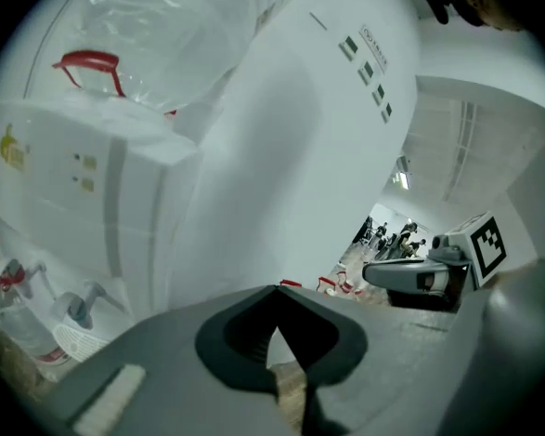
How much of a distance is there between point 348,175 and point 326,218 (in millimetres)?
206

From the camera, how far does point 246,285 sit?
566mm

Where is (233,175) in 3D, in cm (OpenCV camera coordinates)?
(-10.2, -11.1, 34.9)

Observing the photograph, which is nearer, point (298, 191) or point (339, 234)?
point (298, 191)

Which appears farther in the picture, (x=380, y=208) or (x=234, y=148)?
(x=380, y=208)

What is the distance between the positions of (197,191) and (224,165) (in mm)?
97

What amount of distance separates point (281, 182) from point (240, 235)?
0.698 feet

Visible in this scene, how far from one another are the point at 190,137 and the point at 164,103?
0.089 m

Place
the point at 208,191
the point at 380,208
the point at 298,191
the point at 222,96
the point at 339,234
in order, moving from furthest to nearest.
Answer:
1. the point at 380,208
2. the point at 339,234
3. the point at 298,191
4. the point at 208,191
5. the point at 222,96

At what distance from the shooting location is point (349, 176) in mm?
534

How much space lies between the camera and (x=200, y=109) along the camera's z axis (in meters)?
0.228

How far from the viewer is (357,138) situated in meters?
0.464

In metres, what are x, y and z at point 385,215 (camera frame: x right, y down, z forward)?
(3.458, -0.076, 3.576)

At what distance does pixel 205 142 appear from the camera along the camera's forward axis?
28.4cm

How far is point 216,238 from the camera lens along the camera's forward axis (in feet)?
1.353

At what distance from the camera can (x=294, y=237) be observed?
21.57 inches

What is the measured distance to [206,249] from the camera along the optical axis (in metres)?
0.416

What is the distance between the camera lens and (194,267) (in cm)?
42.7

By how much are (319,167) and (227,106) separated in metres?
0.339

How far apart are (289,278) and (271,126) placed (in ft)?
2.110

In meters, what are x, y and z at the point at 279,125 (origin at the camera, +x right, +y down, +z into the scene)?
(0.019, -0.249, 0.333)

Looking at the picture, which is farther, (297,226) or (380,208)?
(380,208)

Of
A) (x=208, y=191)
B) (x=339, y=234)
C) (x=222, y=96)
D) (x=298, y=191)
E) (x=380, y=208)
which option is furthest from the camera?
(x=380, y=208)
